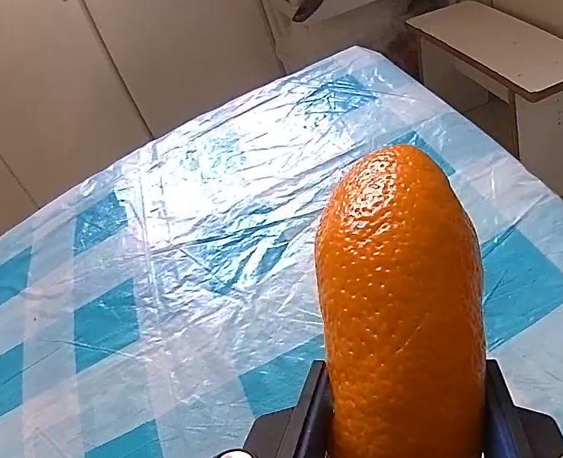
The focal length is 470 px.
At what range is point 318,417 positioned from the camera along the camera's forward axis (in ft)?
0.30

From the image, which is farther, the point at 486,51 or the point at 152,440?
the point at 486,51

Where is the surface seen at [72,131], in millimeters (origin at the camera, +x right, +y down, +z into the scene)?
(-525, -236, 1068)

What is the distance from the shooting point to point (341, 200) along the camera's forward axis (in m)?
0.11

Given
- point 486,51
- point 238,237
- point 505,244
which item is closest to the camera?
point 505,244

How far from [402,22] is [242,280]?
86.4cm

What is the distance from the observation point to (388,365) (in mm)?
88

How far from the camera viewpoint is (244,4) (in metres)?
1.02

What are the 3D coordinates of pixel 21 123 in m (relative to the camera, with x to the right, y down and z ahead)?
(-0.648, -0.254, 1.004)

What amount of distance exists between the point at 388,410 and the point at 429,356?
0.54 inches

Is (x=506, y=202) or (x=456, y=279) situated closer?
(x=456, y=279)

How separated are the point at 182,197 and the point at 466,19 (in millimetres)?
704

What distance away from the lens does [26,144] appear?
1.04 meters

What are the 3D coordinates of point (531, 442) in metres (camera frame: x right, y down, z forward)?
(0.045, 0.041, 0.073)

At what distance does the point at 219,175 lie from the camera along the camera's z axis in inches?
14.26

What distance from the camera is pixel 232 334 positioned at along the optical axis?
0.840 feet

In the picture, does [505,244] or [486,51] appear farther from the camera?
[486,51]

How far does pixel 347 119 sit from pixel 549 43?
53.8 centimetres

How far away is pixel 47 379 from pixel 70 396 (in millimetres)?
32

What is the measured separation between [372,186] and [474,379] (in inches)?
1.93

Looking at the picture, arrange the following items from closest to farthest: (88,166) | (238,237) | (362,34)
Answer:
(238,237), (362,34), (88,166)

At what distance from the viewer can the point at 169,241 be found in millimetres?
331

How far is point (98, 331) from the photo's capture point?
0.30 metres
